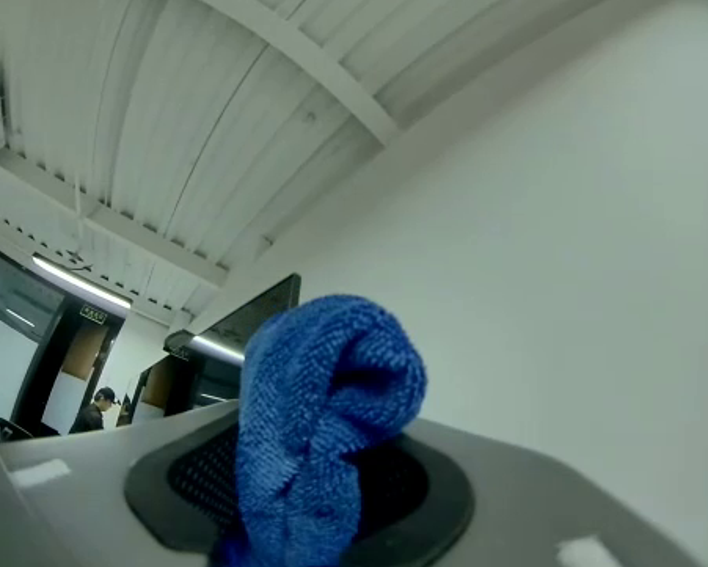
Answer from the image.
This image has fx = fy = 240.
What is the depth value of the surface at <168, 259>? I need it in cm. 160.4 cm
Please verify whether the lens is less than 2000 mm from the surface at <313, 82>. yes
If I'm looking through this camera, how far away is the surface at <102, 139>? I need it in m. 0.864 m
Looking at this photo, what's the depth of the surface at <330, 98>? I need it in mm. 1001 mm
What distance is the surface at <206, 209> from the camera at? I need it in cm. 146.4 cm
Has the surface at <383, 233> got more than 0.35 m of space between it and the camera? yes
